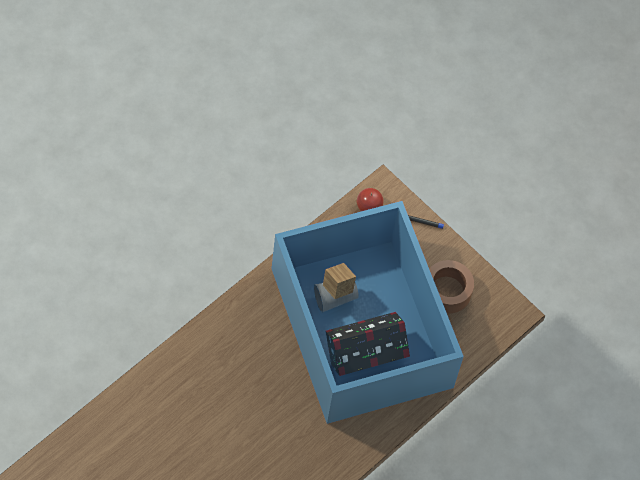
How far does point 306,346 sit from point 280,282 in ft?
0.603

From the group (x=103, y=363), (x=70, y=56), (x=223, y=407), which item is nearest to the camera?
(x=223, y=407)

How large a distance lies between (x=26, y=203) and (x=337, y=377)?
1346 millimetres

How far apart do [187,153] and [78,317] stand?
57.6 cm

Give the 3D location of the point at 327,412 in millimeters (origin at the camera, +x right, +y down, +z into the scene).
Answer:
(16, 377, 4576)

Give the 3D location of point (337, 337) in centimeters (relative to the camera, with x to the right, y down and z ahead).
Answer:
(3.9, 21.5, 460.6)

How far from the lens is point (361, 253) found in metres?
4.816

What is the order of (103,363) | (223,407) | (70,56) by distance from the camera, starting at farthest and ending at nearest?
1. (70,56)
2. (103,363)
3. (223,407)

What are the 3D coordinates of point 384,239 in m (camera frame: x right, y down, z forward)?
(0.148, -0.001, 4.812)

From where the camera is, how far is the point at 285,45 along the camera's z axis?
19.479 ft

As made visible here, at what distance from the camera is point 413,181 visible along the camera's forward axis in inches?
226.76

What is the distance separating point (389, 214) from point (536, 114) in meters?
1.301

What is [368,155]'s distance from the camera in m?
5.788

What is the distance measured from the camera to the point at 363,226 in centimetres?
471.5

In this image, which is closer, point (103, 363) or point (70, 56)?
point (103, 363)

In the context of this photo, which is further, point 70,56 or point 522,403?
point 70,56

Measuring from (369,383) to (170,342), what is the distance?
48.8 cm

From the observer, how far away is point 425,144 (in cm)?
581.7

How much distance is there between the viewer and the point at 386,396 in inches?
180.62

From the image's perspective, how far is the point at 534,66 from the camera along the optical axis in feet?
19.562

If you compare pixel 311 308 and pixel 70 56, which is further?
pixel 70 56

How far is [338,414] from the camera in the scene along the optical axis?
458.9cm

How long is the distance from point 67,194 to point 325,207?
701 millimetres
